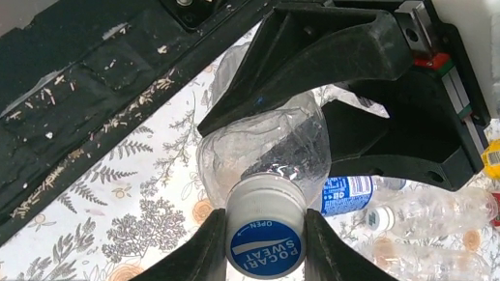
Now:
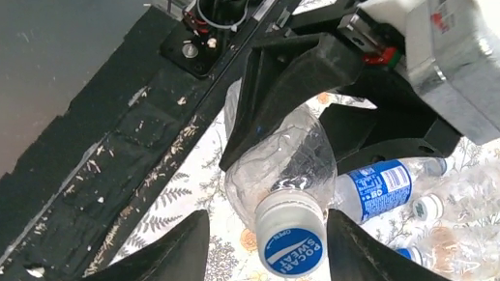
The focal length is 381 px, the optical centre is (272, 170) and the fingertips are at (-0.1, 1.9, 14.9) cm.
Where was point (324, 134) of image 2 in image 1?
[326, 128]
